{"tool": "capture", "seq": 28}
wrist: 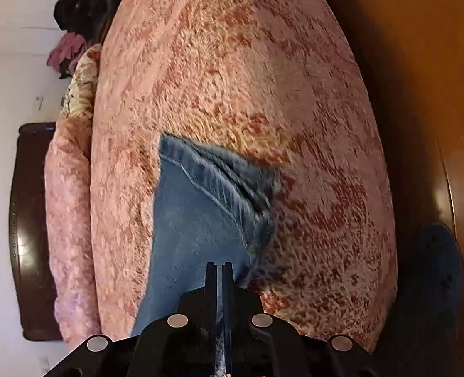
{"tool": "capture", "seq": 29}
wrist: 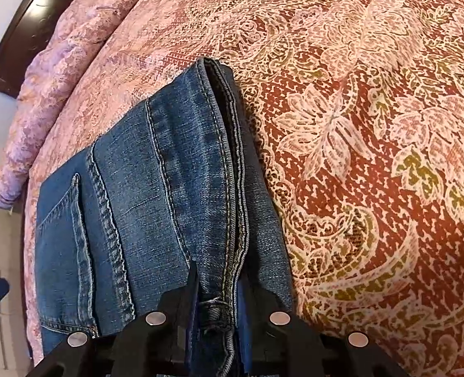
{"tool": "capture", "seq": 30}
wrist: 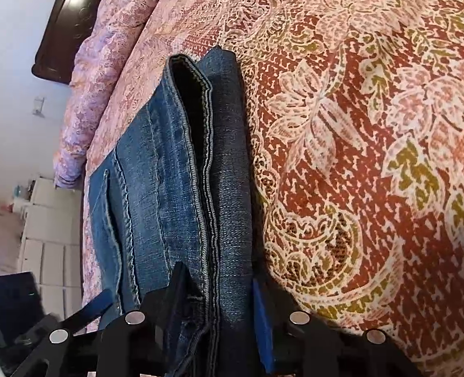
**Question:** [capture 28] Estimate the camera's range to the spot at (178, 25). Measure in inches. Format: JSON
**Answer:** {"result_in": 11.2}

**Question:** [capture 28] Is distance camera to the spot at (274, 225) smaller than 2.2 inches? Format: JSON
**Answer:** {"result": false}

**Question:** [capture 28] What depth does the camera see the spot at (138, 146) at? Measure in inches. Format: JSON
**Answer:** {"result_in": 15.3}

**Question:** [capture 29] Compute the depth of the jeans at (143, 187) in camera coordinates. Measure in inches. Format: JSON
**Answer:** {"result_in": 5.5}

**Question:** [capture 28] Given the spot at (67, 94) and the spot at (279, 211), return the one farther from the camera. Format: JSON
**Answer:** {"result": "spot at (67, 94)"}

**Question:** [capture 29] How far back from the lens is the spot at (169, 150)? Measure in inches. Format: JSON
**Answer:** {"result_in": 5.3}

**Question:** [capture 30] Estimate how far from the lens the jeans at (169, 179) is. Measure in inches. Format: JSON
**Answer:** {"result_in": 5.0}

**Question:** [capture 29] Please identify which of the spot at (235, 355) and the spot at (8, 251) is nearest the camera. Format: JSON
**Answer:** {"result": "spot at (235, 355)"}

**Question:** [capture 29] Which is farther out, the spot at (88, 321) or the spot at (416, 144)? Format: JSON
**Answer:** {"result": "spot at (88, 321)"}

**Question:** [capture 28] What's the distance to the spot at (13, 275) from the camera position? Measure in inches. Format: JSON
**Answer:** {"result_in": 53.9}

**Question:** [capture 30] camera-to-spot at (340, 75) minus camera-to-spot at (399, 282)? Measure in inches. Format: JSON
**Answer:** {"result_in": 1.1}

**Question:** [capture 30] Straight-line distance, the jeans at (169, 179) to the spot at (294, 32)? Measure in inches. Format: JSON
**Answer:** {"result_in": 4.1}

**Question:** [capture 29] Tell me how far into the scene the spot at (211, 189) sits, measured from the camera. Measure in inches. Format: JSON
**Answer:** {"result_in": 4.6}

